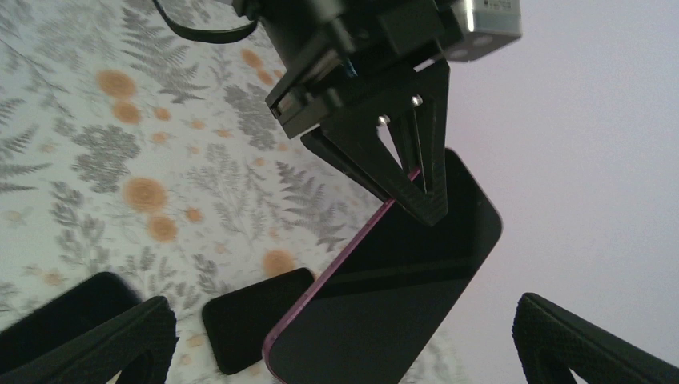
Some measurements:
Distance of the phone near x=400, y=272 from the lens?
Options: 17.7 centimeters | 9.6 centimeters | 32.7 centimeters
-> 17.7 centimeters
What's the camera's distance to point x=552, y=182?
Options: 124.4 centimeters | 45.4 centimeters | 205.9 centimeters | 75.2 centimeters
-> 45.4 centimeters
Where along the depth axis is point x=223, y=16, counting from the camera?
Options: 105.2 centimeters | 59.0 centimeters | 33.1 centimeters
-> 59.0 centimeters
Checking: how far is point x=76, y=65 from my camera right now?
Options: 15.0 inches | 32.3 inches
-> 15.0 inches
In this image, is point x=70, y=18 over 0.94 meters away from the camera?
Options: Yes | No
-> No
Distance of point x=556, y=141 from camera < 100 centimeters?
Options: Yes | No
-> Yes
